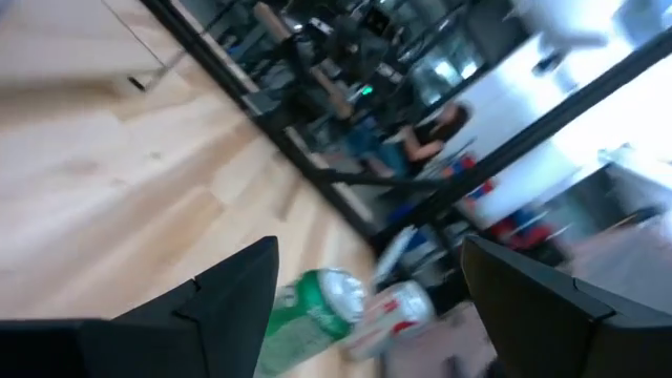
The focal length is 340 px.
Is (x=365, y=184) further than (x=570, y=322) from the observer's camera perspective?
Yes

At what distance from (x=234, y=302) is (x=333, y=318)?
0.718 feet

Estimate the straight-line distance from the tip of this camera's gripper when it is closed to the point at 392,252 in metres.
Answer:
0.661

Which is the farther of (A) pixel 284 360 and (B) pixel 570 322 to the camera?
(A) pixel 284 360

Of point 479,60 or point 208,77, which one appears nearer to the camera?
point 208,77

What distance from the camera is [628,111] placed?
2927mm

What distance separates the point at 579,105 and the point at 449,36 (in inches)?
134.33

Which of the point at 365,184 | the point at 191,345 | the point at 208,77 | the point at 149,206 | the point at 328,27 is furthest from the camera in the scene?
the point at 365,184

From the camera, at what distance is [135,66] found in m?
0.410

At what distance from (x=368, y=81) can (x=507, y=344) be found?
0.514 meters

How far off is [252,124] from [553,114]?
60.5cm

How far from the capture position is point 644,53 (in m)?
0.579

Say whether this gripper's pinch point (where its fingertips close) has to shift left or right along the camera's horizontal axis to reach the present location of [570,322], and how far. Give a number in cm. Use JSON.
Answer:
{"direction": "right", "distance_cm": 3.3}

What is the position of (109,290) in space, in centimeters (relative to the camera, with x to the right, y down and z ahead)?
(-18.2, 7.8, 26.7)

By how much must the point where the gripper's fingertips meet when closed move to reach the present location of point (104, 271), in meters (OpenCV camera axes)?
(-0.200, 0.045, 0.163)

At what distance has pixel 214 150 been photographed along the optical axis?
524mm

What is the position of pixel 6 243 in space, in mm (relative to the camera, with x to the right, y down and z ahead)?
(-228, 35, 232)

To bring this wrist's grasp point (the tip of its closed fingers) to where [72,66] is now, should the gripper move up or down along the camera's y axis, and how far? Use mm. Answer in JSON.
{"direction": "up", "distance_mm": 140}

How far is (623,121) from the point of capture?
2.979 metres

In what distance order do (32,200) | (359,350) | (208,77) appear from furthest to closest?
1. (208,77)
2. (359,350)
3. (32,200)

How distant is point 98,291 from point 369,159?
2450mm

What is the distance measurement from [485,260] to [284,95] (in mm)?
662

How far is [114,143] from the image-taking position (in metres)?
0.367

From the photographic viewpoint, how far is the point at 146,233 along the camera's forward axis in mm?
329

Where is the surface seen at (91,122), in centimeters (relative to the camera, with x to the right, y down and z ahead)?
(-26.3, -7.4, 35.9)

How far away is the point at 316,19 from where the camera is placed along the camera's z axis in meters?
0.545

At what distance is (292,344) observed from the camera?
0.285 m
